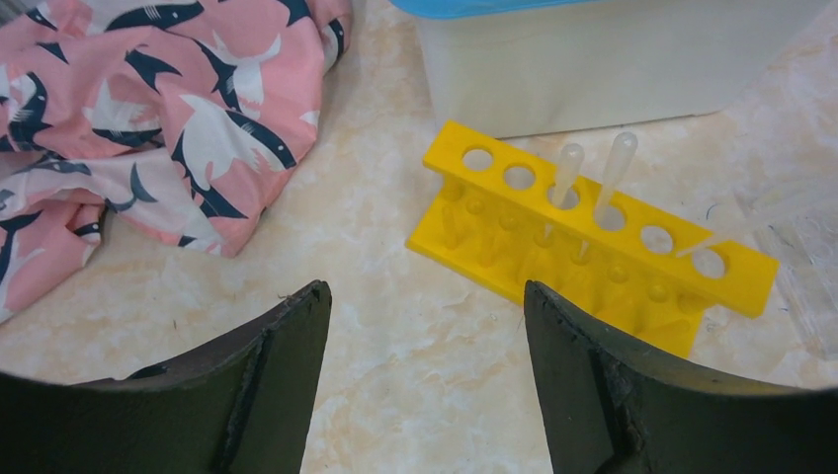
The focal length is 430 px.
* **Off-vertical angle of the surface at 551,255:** 87 deg
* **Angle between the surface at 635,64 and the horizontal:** 85 deg
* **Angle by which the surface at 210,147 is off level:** 46 deg
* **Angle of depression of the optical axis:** 67 deg
